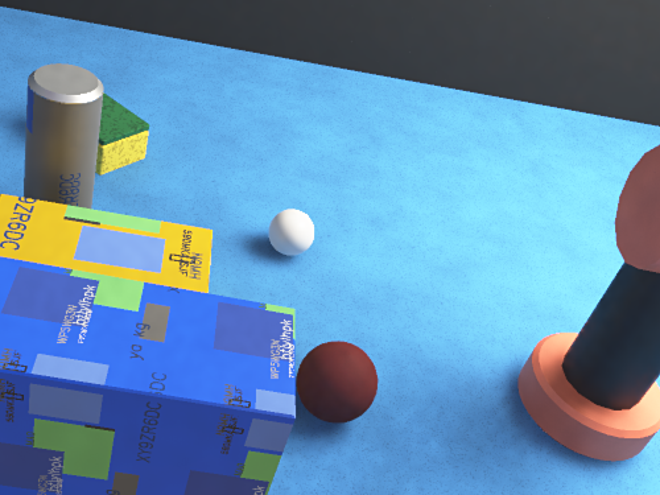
> How far does the ball at (337,382) sit from the box at (42,454)? Roughly is fine.
0.27 metres
> Depth reading at the box at (42,454)? Roughly is fine.
0.30 metres
> distance camera the ball at (337,382)
Roughly is fine.
0.54 metres
> The point at (276,190) — depth? Roughly is fine.
0.79 metres
